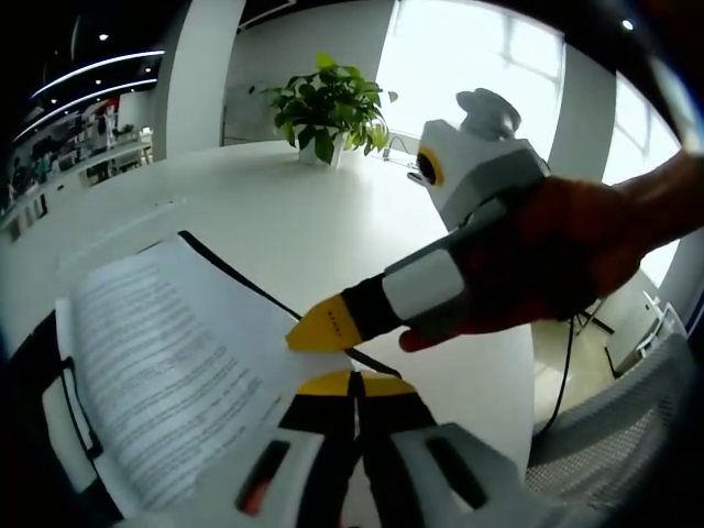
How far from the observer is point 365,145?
68.8 centimetres

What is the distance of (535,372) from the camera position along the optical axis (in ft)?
0.54

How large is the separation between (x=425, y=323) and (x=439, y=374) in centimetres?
9.8

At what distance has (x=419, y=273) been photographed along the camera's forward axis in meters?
0.09

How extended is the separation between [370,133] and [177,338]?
2.366 feet

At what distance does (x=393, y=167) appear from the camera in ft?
2.87

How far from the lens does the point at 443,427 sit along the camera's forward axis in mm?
57

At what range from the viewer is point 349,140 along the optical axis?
669 mm

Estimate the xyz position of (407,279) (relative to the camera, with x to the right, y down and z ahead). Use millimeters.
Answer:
(20, 6, 88)

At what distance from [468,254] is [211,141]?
3.08 metres

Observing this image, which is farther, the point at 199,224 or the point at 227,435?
the point at 199,224

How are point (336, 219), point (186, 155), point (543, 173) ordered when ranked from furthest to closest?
point (186, 155), point (336, 219), point (543, 173)

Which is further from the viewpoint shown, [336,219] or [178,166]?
[178,166]

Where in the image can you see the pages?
(165, 373)

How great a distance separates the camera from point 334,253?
0.910ft

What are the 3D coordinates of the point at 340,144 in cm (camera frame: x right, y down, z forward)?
(-4.3, -35.3, 61.9)

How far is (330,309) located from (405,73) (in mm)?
2471

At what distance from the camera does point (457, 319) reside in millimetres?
97
